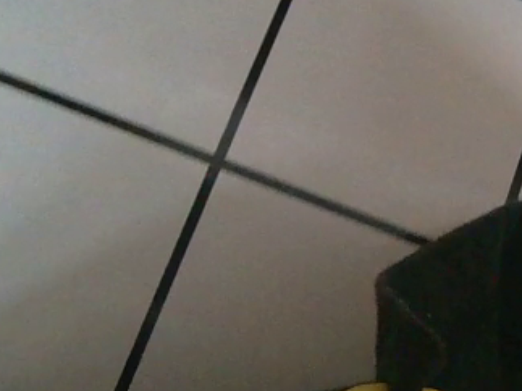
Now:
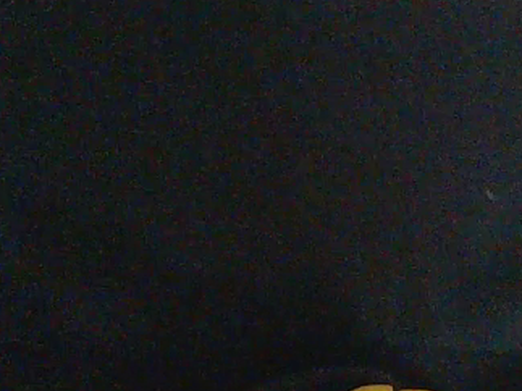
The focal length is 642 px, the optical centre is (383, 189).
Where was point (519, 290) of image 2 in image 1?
out of view
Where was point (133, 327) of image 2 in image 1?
out of view
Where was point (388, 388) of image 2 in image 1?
on the gripper
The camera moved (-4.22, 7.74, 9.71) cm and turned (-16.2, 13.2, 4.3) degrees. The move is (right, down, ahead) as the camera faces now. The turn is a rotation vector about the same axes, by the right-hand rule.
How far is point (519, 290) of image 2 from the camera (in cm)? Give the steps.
Match in image 1: out of view, so can't triangulate
Depth: about 13.2 cm
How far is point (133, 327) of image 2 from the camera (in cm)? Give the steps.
Match in image 1: out of view, so can't triangulate
Depth: about 10.7 cm
